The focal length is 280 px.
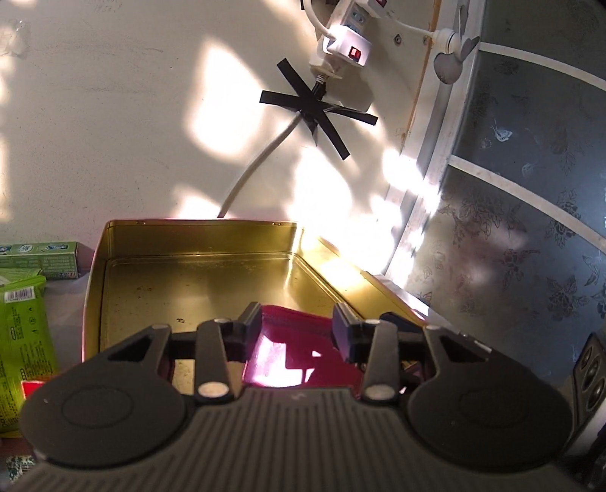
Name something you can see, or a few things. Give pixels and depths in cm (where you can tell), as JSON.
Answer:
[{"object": "shallow gold tin tray", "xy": [197, 242], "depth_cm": 39.0}, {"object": "green carton", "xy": [41, 259]}, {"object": "patterned window", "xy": [530, 189]}, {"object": "flat magenta packet", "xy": [299, 356]}]

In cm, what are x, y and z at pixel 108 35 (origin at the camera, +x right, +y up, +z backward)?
(-21.1, 23.4, -19.8)

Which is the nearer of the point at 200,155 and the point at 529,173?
the point at 200,155

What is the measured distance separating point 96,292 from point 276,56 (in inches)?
14.11

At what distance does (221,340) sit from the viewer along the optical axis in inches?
3.47

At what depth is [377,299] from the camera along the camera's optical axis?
1.087 feet

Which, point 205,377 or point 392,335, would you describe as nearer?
point 205,377

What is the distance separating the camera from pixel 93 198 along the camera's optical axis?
0.29 meters

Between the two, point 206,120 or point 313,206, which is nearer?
point 206,120

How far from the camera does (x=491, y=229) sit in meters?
0.45

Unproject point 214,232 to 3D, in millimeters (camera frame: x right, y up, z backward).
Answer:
(-118, 17, -397)

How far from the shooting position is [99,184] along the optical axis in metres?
0.28

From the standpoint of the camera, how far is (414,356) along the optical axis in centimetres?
9.0

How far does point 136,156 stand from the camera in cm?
29.6

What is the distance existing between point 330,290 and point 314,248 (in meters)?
0.07

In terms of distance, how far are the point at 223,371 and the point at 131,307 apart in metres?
0.26

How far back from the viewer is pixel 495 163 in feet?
1.40

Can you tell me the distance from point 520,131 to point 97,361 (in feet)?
2.02
